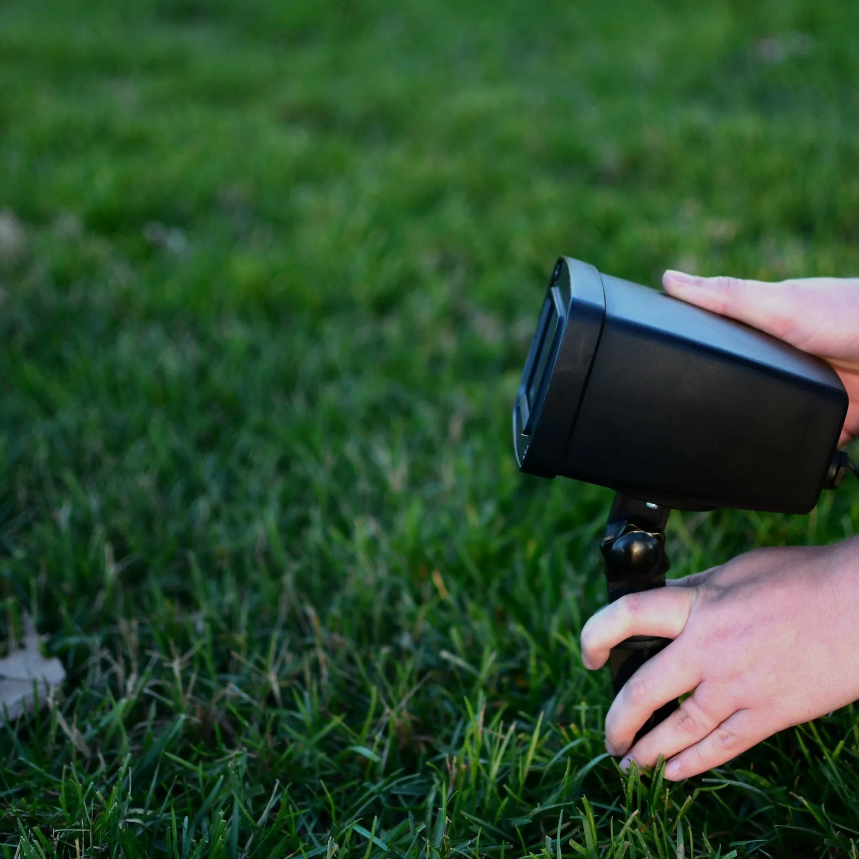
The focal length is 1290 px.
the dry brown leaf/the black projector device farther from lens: The dry brown leaf
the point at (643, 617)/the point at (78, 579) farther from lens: The point at (78, 579)
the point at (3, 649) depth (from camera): 680 millimeters
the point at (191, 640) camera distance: 683 millimeters
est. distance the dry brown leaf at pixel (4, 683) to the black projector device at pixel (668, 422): 369 millimeters
